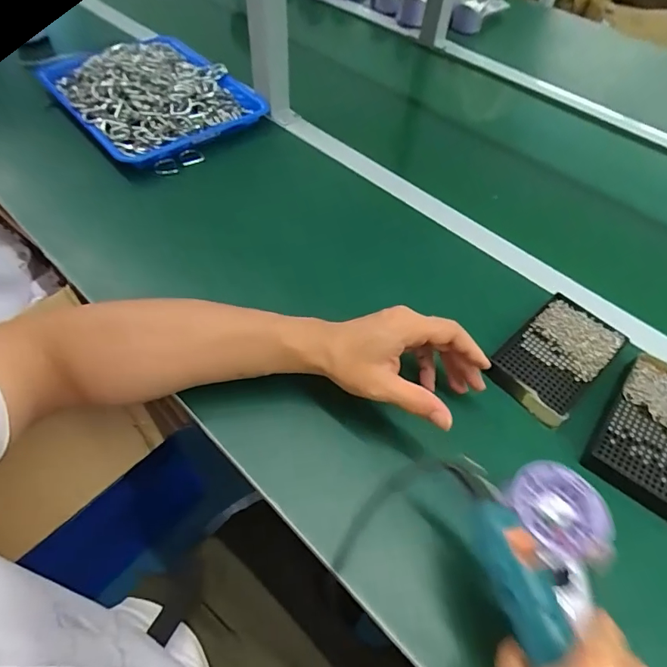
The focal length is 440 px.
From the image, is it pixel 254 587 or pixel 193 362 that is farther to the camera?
pixel 254 587

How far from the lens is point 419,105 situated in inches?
34.44

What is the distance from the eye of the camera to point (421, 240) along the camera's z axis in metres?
0.632

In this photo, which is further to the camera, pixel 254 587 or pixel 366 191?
pixel 366 191

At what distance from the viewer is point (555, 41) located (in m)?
1.111

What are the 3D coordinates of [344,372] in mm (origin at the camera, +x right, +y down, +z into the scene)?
(9, 33, 379)

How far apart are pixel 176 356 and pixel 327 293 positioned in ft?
1.305

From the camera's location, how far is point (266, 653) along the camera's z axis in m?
0.437

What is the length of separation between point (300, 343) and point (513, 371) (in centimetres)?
22.5

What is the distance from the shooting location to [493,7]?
0.984 meters

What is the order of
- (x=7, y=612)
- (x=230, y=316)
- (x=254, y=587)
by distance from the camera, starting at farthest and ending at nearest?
(x=254, y=587) → (x=230, y=316) → (x=7, y=612)

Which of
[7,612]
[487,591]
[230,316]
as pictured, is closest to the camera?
[7,612]

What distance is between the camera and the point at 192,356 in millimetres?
392

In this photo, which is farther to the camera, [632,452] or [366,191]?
[366,191]

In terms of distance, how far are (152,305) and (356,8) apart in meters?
1.015

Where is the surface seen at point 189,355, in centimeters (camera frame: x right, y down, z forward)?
(-12.7, 1.9, 39.0)

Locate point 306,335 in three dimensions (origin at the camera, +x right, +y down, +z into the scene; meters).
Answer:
(-0.024, 0.002, 0.397)

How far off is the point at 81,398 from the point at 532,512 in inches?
15.11

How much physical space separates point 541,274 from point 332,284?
319 mm

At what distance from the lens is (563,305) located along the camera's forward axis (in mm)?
500

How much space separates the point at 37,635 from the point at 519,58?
4.593 feet

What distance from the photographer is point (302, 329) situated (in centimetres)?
40.3

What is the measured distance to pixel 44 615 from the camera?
1.054ft
